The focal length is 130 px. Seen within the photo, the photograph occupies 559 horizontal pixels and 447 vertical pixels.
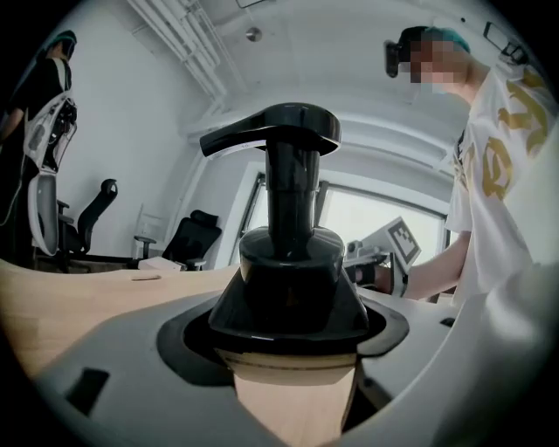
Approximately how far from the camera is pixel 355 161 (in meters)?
1.168

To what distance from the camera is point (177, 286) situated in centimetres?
35.6

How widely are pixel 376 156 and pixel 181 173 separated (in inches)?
99.40

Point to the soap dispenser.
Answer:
(287, 254)

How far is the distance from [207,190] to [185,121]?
3.843ft

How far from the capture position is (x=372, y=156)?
3.639 feet

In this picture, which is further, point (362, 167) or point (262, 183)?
point (262, 183)

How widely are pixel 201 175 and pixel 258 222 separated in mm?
1021

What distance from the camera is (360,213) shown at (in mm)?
1388

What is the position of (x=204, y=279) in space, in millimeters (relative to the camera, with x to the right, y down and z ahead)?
(-336, 238, 488)

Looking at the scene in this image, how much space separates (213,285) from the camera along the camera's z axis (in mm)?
464

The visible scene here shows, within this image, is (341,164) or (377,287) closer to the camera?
(377,287)

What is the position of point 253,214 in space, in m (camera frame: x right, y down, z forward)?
(-0.405, -0.127, 1.738)

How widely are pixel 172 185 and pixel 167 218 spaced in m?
0.492

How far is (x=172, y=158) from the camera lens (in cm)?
143.1

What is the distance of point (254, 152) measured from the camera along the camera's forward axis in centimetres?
151.4

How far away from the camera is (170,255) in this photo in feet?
3.535

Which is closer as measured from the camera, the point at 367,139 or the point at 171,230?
the point at 367,139
